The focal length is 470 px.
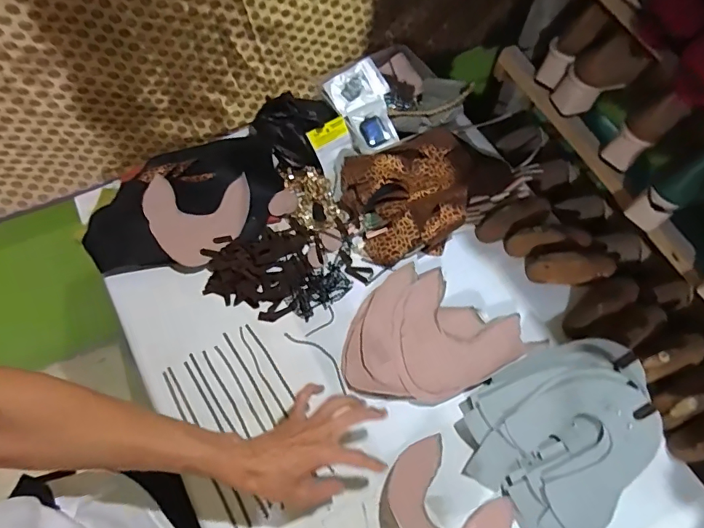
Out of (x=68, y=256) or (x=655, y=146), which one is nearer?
(x=655, y=146)

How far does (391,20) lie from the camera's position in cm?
91.6

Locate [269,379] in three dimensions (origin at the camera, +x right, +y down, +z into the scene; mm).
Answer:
(-118, 165, 668)

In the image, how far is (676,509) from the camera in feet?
1.963

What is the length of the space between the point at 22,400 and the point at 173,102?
0.649 m

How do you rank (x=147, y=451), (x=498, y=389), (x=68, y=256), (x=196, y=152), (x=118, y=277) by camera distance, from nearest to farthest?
(x=147, y=451) < (x=498, y=389) < (x=118, y=277) < (x=196, y=152) < (x=68, y=256)

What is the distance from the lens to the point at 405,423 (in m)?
0.640

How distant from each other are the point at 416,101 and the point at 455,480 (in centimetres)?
64.4

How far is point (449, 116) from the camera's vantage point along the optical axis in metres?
0.794

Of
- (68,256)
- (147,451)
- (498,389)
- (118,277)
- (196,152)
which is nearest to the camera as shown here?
(147,451)

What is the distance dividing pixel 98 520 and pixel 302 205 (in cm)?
49.8

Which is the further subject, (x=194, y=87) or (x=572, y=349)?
(x=194, y=87)

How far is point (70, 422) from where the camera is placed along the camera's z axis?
0.369 meters

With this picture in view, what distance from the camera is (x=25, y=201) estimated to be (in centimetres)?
87.9

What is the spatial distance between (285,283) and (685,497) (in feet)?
2.007

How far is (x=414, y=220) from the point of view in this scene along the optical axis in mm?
715

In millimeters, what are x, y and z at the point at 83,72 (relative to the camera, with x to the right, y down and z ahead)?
(-426, -303, 741)

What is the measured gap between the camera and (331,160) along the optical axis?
30.51 inches

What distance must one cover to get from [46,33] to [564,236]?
0.824m

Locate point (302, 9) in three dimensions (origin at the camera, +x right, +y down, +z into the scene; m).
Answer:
(-0.086, -0.442, 0.812)

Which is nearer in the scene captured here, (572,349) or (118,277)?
(572,349)

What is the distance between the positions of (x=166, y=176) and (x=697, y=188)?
2.511 ft

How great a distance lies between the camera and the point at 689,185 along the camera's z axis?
1.867 ft
